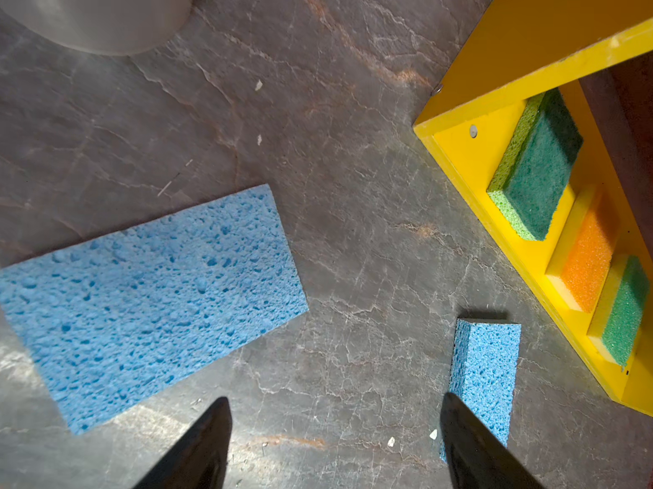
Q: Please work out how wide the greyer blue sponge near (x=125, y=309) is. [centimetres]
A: About 7.3 centimetres
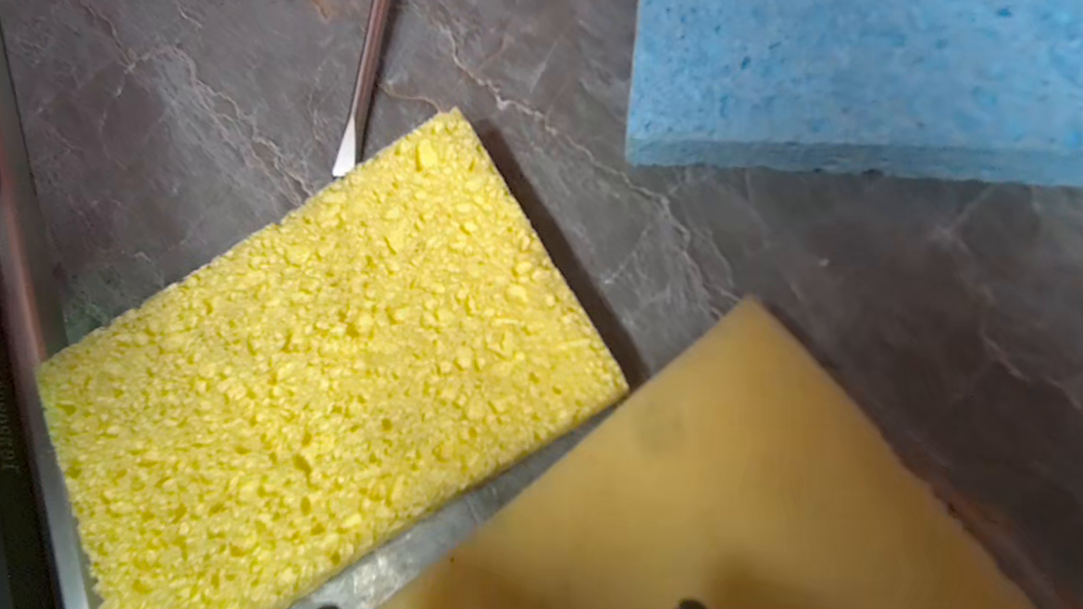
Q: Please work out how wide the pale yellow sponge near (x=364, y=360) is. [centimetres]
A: About 7.5 centimetres
